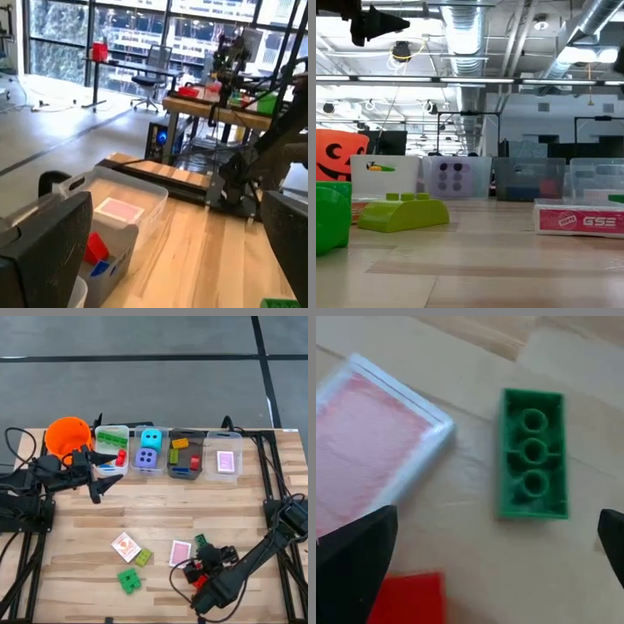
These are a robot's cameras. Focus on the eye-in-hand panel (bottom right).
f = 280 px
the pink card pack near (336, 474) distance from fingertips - 0.077 metres
